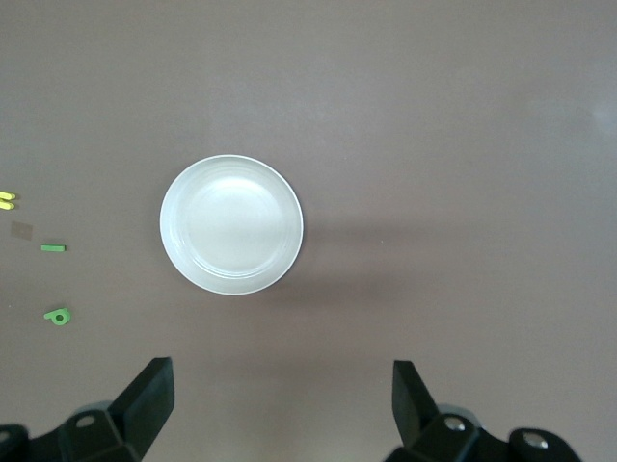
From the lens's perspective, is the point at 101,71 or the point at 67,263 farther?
the point at 67,263

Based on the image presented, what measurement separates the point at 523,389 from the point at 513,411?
1.57 inches

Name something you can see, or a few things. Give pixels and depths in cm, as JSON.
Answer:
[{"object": "beige plate", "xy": [232, 226], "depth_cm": 54.0}]

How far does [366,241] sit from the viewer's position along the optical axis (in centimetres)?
55.0

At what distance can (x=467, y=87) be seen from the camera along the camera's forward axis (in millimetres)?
515

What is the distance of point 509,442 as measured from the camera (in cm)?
9.8

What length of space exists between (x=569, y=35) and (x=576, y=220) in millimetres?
260

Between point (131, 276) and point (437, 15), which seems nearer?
point (437, 15)

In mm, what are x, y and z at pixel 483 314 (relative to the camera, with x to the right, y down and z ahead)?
(265, 126, 570)

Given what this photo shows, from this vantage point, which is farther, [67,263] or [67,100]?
[67,263]

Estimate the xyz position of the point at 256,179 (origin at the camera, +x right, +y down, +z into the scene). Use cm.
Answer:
(-7.6, -7.5, 52.6)

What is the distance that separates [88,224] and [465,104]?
1.860 feet

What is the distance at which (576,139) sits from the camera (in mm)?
529

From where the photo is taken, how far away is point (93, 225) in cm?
54.1

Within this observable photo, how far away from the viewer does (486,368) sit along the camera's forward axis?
1.911 feet

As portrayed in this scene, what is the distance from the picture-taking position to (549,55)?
1.672ft

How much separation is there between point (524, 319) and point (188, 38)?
2.098 ft

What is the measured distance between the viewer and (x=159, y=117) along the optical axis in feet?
1.70
